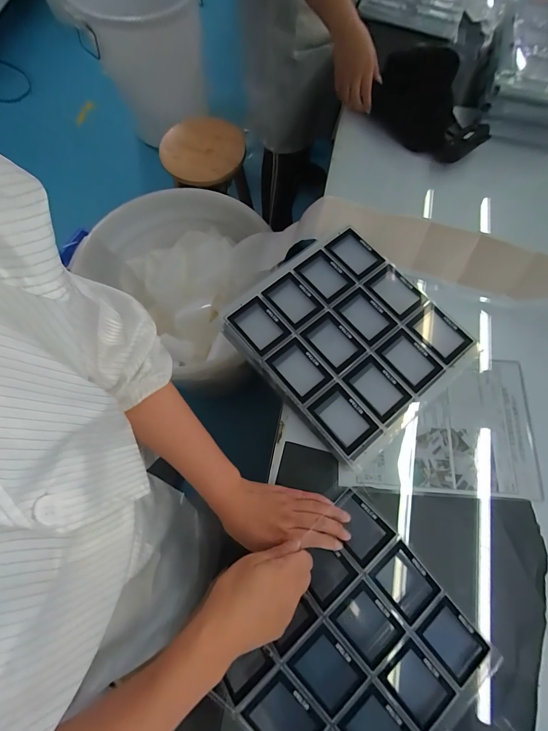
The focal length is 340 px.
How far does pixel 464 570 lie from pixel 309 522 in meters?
0.23

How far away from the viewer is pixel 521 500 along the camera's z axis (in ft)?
1.62

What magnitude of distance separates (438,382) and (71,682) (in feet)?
1.61

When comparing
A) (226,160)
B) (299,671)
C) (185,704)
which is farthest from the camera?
(226,160)

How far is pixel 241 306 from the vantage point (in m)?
0.53

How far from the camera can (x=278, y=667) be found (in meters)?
0.39

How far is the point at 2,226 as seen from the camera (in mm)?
165

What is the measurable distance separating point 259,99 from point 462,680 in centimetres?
135.0

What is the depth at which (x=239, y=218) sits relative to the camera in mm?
934

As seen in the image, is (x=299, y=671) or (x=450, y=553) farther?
(x=450, y=553)

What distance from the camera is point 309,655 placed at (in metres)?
0.39

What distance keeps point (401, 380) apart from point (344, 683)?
380 millimetres

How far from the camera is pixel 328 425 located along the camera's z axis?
0.47 meters

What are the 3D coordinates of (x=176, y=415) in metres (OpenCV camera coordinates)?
(-0.113, 0.058, 0.393)

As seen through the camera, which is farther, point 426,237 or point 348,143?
point 348,143

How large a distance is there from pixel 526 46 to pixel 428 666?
3.371 ft

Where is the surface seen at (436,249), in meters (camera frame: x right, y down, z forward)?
(0.277, -0.197, 0.573)

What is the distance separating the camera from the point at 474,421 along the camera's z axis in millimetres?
525

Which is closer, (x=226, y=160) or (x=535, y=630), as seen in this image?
(x=535, y=630)

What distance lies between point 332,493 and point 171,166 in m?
1.23

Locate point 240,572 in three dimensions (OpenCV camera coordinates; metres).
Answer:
(-0.033, 0.207, 0.336)

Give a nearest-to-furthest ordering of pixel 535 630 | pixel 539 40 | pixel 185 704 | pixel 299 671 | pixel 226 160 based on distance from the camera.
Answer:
pixel 185 704
pixel 299 671
pixel 535 630
pixel 539 40
pixel 226 160

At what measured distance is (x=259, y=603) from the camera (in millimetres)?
323
